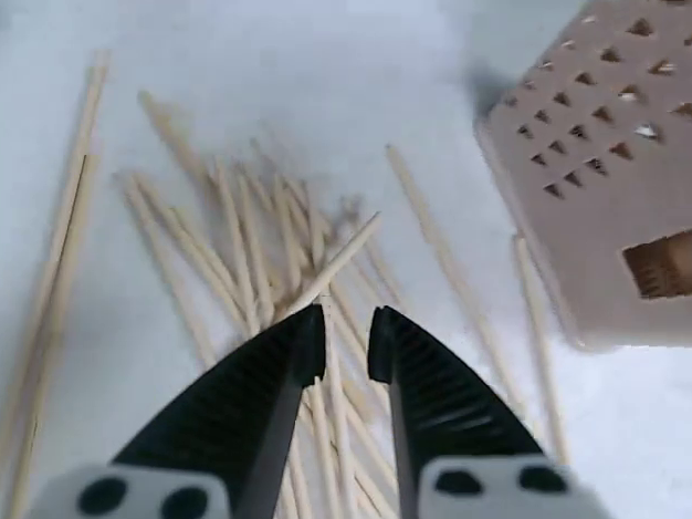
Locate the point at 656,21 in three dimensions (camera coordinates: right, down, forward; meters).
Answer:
(0.099, -0.076, 0.157)

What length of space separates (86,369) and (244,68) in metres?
0.17

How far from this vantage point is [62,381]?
21.6 centimetres

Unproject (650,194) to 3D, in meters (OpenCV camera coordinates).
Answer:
(0.115, -0.025, 0.186)

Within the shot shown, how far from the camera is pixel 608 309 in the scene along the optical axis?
0.23m

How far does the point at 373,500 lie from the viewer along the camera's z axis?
0.746 feet

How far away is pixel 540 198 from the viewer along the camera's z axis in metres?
0.25

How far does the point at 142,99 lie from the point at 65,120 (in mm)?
36

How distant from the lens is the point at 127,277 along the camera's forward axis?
9.12 inches

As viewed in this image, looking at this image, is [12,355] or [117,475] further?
[12,355]

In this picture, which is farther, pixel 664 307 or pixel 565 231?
pixel 565 231

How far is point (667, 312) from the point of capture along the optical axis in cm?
19.8

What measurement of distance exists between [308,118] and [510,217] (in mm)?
124

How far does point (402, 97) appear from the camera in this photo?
28.5 centimetres

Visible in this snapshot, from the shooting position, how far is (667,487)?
0.840 ft

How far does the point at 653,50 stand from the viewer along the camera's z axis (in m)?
0.16

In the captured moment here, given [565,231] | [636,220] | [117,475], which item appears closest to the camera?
[117,475]

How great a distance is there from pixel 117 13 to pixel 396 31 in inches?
6.00

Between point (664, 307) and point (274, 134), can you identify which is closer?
point (664, 307)

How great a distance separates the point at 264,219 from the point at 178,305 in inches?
2.28

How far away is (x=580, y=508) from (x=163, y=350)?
0.19 meters

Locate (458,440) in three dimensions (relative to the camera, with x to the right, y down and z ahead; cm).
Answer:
(2.0, 3.2, 8.7)

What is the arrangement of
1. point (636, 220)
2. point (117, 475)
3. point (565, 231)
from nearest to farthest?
point (117, 475) → point (636, 220) → point (565, 231)
